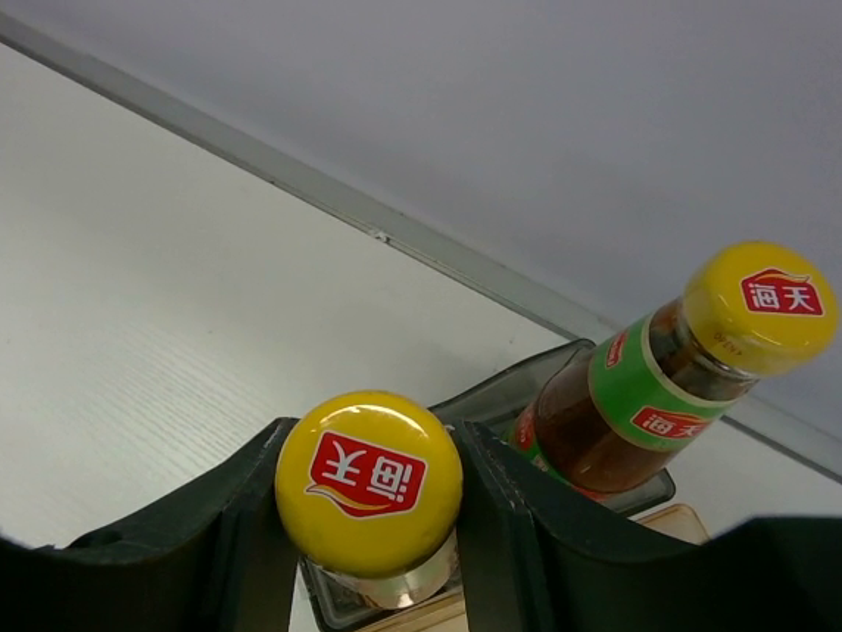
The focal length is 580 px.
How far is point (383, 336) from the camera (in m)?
0.342
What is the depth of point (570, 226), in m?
0.331
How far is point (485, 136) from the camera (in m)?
0.311
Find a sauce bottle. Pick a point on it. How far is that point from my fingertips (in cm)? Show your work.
Where the fingertips would meet: pixel (377, 432), depth: about 14.9 cm
Sauce bottle: pixel (757, 313), depth: about 13.5 cm
Ahead = object depth - fingertip depth = 13.5 - 14.9 = -1.4 cm
Right of the fingertips: about 8.9 cm
Down from the fingertips: about -3.0 cm
Distance = sqrt(ahead^2 + right^2 + down^2) = sqrt((-1.4)^2 + 8.9^2 + (-3.0)^2) = 9.5 cm
